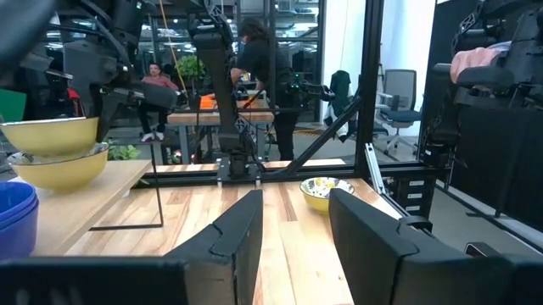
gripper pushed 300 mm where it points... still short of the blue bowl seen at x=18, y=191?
No.
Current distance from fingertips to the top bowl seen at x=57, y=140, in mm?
379 mm.
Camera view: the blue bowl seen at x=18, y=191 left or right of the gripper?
Left.
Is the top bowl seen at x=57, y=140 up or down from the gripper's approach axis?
Down.
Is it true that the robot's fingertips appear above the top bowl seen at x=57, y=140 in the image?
No.
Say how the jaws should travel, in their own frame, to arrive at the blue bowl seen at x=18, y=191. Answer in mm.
269 mm to the left, then 74 mm down, then 149 mm forward.
